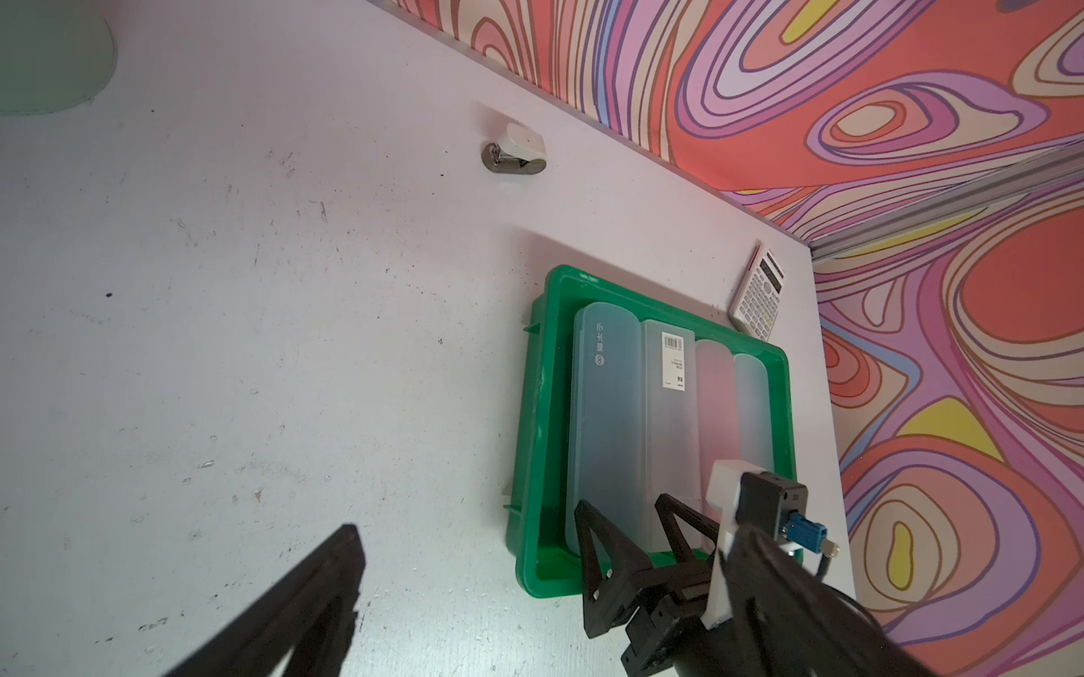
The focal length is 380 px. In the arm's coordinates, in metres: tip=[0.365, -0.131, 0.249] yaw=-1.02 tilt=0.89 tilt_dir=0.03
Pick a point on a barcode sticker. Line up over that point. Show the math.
Barcode sticker: at (672, 342)
Spot straight below the gripper: (384, 478)
Offset right in the picture ~ 0.281 m
Offset up in the picture ~ 0.125 m
Picture right, in the arm's axes = (cos(yaw), sin(yaw)) = (cos(-1.02), sin(-1.02)) = (0.523, -0.852)
Picture up, in the arm's axes = (-sin(yaw), cos(yaw)) = (0.852, 0.523)
Move = offset right * picture right + offset up * picture up = 0.281 * (0.523, -0.852) + 0.125 * (0.852, 0.523) = (0.253, -0.174) m
Target = tip + move = (0.365, -0.131) + (0.253, -0.174) = (0.618, -0.305) m
Distance to move = sqrt(0.253**2 + (-0.174)**2) = 0.307 m
Lined up already (within 0.02 m)? 0.307 >= 0.02, so no
